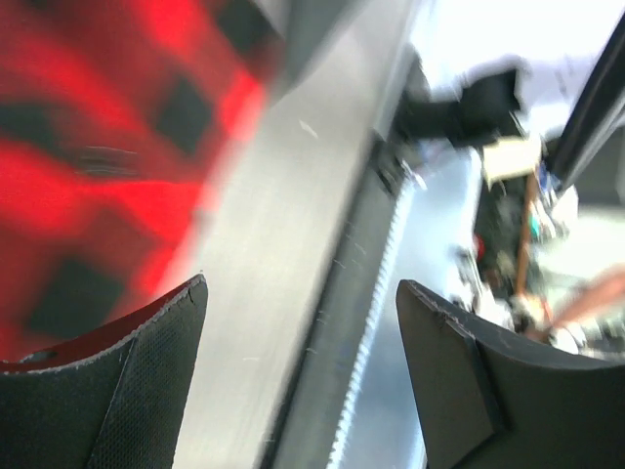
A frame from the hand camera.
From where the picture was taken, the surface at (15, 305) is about 6 inches away.
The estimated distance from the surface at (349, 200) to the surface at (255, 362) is 8 inches.
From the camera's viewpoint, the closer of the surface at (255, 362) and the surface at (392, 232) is the surface at (255, 362).
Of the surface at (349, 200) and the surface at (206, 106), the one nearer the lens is the surface at (206, 106).
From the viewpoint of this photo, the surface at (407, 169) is 21 inches away.
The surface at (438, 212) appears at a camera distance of 28 inches.
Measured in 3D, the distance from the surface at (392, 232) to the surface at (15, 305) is 17 inches.
